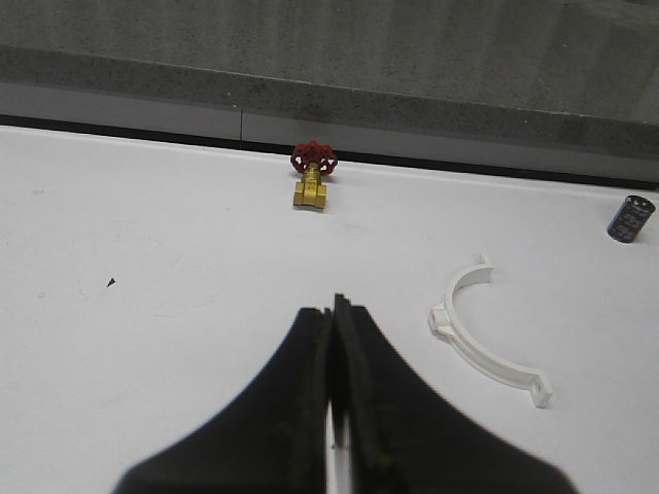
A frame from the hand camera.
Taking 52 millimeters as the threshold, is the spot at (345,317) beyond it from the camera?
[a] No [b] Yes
[b] Yes
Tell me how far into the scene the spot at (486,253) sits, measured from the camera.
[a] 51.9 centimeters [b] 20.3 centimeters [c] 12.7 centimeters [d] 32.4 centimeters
[a] 51.9 centimeters
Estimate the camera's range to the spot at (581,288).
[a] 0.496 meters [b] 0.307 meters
[a] 0.496 meters
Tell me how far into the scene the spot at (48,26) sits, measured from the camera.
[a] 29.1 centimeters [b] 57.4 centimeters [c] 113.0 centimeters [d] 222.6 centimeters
[b] 57.4 centimeters
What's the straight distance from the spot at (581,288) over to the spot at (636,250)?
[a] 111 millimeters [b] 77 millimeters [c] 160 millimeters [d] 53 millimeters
[a] 111 millimeters
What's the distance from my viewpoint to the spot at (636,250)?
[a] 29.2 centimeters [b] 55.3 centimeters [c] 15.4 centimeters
[b] 55.3 centimeters
